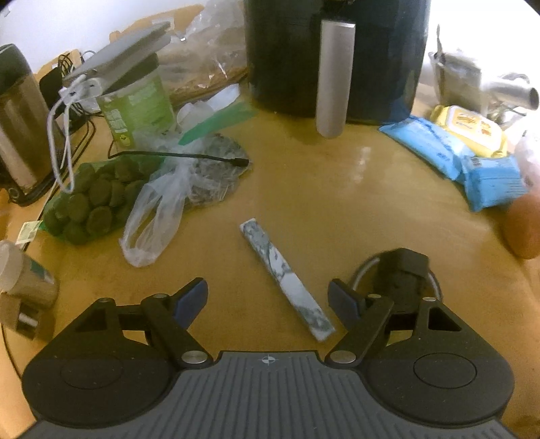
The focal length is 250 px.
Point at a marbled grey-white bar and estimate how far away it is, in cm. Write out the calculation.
Position in the image: (285, 279)
Edges: (278, 285), (295, 273)
Size in pixels = sqrt((295 - 278)**2 + (285 - 273)**2) = 21 px
Real size ~ 1.6 cm
Distance = focal length * real size / size in pixels = 250 * 1.6 / 21 = 19.0 cm
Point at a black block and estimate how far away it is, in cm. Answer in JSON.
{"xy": [403, 275], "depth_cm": 15.4}
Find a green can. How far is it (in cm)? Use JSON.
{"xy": [138, 105], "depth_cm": 25.1}
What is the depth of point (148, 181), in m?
0.234
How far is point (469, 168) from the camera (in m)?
0.228
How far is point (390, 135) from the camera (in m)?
0.297
